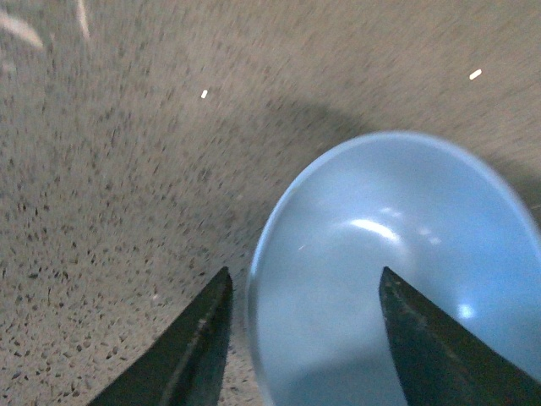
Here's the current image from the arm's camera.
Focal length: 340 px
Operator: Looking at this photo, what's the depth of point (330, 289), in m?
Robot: Its depth is about 0.157 m.
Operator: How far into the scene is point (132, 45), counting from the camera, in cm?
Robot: Roughly 16.8 cm from the viewpoint.
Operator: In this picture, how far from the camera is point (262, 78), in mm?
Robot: Estimated at 188 mm.
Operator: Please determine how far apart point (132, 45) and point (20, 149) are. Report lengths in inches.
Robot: 2.9 in or so.
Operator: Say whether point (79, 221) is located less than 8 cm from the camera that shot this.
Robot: No.
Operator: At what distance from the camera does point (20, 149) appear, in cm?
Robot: The depth is 14.2 cm.
